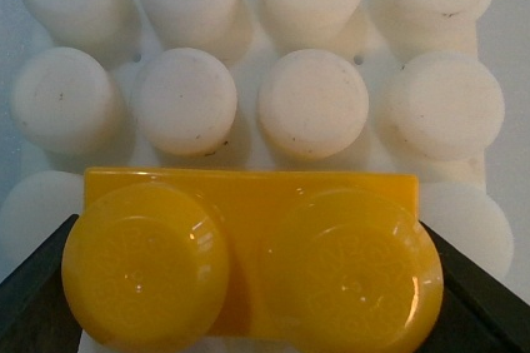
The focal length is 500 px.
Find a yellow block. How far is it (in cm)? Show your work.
Pixel: (315, 259)
Endpoints: (63, 261), (440, 273)
Size in pixels = √((440 - 63)² + (273 - 261)²) = 377 px
True size ≈ 5.5 cm
Depth = focal length · true size / size in pixels = 500 · 5.5 / 377 = 7.3 cm
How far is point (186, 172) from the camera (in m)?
0.089
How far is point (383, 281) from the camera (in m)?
0.068
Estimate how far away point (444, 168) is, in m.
0.124
